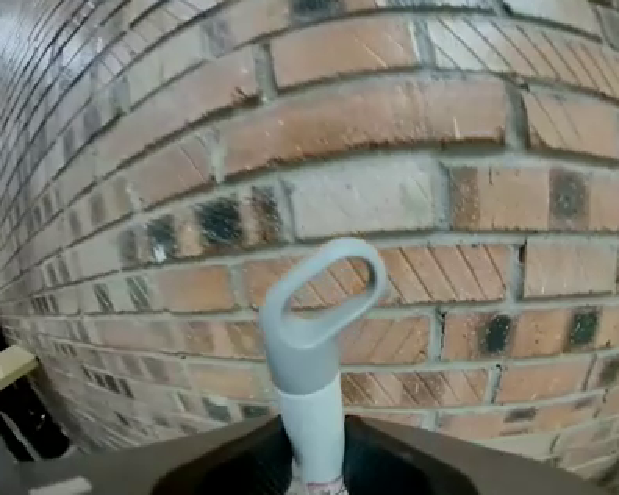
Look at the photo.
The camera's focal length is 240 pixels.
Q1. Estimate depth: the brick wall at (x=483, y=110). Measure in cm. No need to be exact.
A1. roughly 14 cm

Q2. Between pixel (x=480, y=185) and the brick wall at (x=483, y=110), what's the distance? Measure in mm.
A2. roughly 58 mm

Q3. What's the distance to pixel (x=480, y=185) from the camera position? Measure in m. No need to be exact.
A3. roughly 0.15 m

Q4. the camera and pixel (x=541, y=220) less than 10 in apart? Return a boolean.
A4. true

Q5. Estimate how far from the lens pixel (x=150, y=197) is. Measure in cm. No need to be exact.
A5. roughly 24 cm

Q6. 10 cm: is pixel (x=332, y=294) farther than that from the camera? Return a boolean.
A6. true

